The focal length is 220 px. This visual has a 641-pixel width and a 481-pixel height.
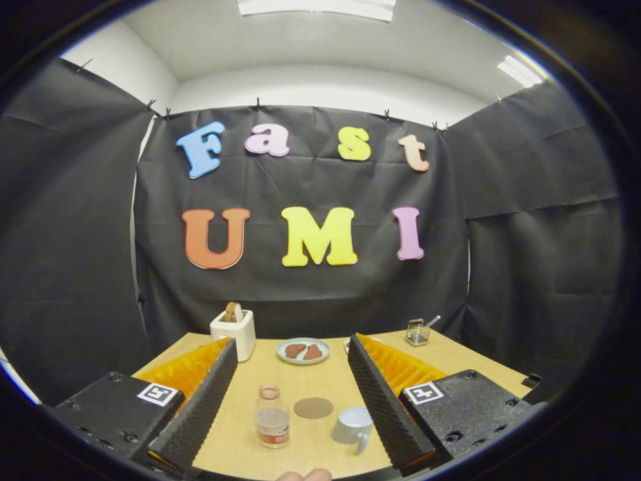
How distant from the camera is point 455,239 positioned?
1166mm

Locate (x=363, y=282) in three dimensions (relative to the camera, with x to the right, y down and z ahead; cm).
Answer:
(20.6, 22.3, 102.4)

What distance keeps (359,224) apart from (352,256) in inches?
7.02

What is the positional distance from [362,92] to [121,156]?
61.34 inches

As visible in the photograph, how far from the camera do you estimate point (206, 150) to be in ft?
3.084

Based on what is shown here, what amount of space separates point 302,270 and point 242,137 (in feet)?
2.719

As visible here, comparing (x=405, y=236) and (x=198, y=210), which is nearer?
(x=198, y=210)

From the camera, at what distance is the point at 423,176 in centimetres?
116.9

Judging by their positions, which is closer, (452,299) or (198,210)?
(198,210)

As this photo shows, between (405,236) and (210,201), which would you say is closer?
(210,201)

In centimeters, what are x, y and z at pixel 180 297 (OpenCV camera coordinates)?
(-62.5, 30.0, 84.0)

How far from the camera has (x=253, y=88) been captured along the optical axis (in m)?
1.081

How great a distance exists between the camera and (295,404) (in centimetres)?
41.9

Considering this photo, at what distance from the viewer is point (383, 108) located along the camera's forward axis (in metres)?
1.214

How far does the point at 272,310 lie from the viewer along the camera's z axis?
3.063 ft

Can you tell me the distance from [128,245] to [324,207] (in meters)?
0.960

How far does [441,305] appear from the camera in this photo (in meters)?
1.113
